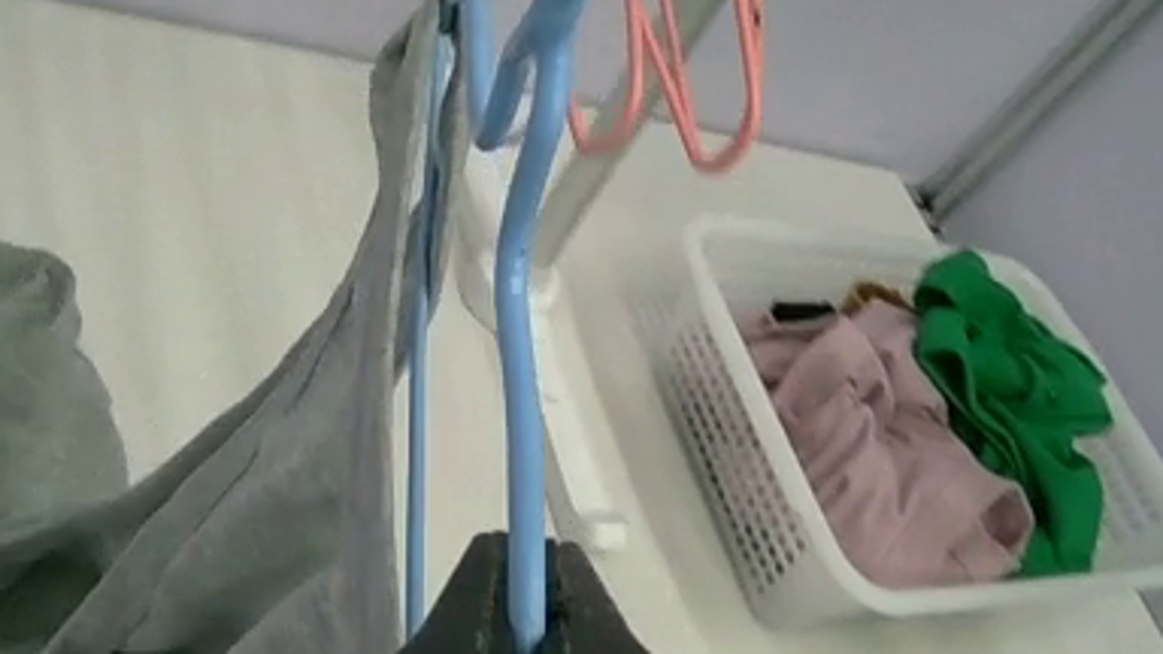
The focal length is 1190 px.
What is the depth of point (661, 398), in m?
0.74
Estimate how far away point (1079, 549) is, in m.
0.71
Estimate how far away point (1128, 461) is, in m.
0.79
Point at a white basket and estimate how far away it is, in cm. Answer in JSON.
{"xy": [743, 264], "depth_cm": 77.0}
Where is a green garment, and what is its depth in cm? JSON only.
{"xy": [1025, 395], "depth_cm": 72.4}
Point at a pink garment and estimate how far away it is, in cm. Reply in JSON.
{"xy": [913, 501], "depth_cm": 62.9}
